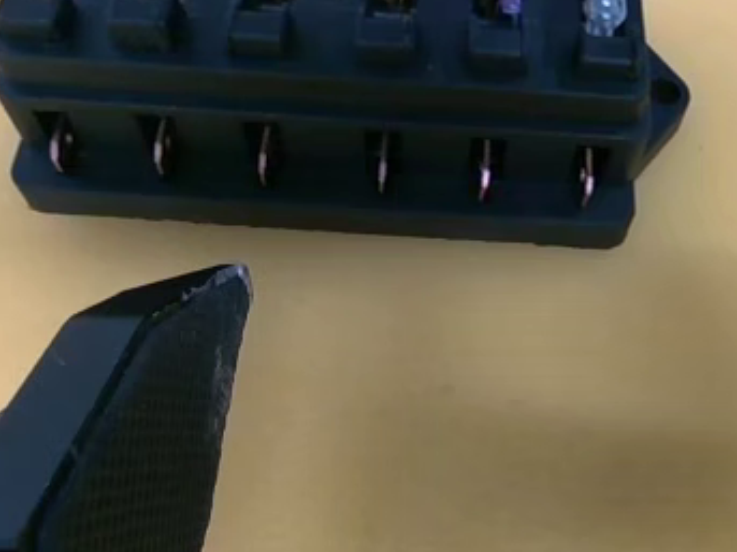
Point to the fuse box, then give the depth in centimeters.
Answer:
(331, 56), 11.1 centimeters

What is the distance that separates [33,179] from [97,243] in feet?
0.044

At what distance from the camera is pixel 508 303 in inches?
4.86

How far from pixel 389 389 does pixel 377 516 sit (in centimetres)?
1.7

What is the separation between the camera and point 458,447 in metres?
0.114

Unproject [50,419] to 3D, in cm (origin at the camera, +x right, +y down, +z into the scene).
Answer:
(-2.4, 1.1, 6.8)

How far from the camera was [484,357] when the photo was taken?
0.120m

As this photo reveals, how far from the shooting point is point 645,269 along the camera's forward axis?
0.123m

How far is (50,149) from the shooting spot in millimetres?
125

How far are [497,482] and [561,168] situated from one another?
44mm

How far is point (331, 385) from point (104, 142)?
0.048 metres

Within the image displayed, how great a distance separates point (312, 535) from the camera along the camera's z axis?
0.110 m

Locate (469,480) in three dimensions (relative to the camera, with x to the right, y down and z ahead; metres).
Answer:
(0.013, 0.027, 0.112)

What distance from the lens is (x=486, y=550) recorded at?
0.108 meters

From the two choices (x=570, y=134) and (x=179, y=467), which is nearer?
(x=179, y=467)

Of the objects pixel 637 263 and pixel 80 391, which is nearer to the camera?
pixel 80 391

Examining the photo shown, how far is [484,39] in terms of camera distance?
4.15 inches

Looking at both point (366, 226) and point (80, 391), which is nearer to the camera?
point (80, 391)
